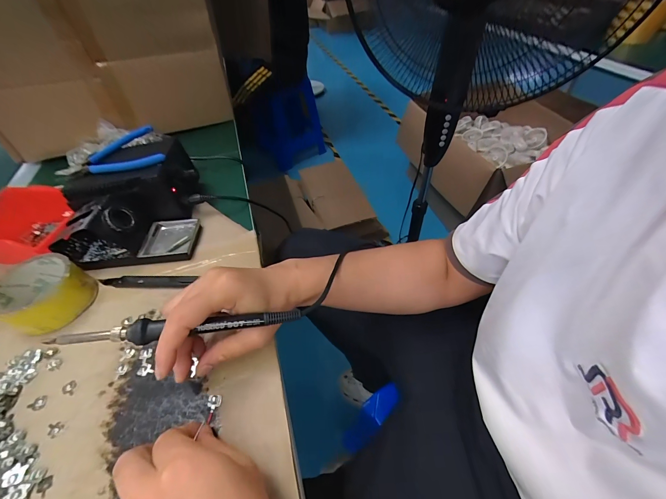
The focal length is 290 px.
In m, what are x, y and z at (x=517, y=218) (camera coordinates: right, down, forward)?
(0.182, -0.031, 0.286)

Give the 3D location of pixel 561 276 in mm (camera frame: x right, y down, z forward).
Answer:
(194, 23, 246)

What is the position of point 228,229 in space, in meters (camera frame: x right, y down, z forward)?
(-0.156, -0.030, 0.431)

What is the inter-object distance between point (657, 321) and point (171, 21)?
2.751ft

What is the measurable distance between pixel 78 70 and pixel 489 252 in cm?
73.5

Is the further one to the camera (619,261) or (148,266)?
(148,266)

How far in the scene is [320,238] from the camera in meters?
1.205

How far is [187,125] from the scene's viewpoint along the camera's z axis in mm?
765

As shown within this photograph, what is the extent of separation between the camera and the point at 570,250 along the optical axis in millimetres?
237

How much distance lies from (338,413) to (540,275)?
94.7cm

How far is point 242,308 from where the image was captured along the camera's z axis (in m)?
0.266

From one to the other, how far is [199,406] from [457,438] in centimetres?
31.4

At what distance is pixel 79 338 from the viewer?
24.3 centimetres

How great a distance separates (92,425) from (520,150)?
1506 millimetres

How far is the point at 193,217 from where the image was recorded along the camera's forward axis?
17.66 inches

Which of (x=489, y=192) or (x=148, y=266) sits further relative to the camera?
(x=489, y=192)

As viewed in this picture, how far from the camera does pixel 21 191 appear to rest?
0.441 meters

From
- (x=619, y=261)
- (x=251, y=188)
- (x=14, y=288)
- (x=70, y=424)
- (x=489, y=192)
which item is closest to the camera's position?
(x=619, y=261)

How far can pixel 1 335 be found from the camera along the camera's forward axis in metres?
0.338

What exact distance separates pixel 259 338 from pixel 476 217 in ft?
0.957

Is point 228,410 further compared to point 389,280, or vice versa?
point 389,280

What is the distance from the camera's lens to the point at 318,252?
4.025ft

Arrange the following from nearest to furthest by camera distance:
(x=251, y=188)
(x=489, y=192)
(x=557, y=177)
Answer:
(x=557, y=177) → (x=489, y=192) → (x=251, y=188)
